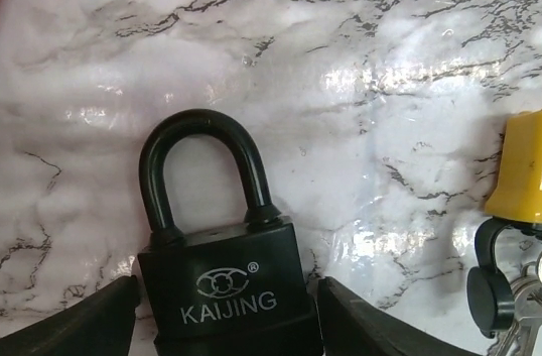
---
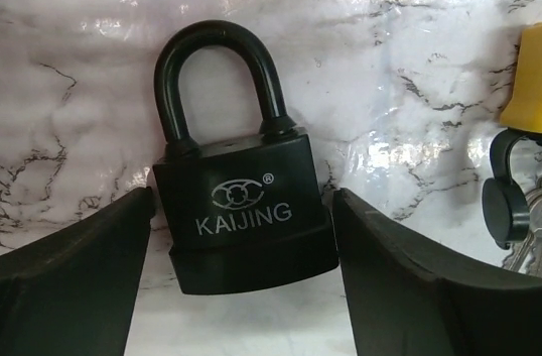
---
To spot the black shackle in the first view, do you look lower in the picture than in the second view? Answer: yes
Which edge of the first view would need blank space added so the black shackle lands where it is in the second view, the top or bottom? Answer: bottom
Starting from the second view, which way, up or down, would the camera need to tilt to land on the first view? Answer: up
